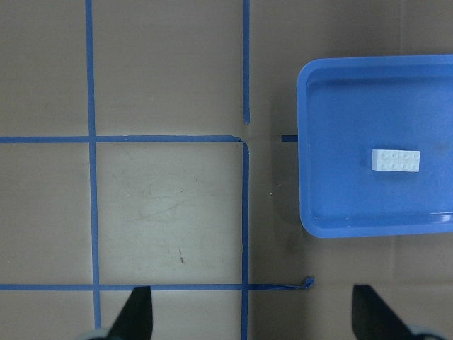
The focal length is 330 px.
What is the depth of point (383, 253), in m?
0.533
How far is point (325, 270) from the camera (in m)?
0.535
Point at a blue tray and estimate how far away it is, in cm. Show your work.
Position in the image: (361, 105)
Edge pixels: (374, 57), (379, 234)
Apparent span = √((379 - 374)² + (234 - 57)²) = 177 px
Actual span ≈ 26.4 cm
Distance from the camera = focal length · actual span / apparent span = 330 · 26.4 / 177 = 49.2 cm
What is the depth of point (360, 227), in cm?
50.0
